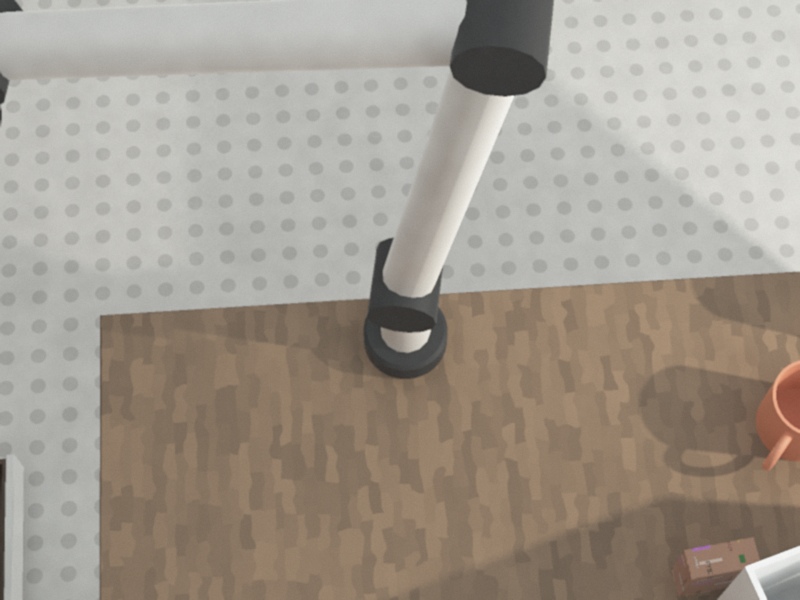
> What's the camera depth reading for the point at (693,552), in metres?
1.59m
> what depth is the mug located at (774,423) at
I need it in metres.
1.66m
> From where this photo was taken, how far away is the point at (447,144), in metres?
1.29m
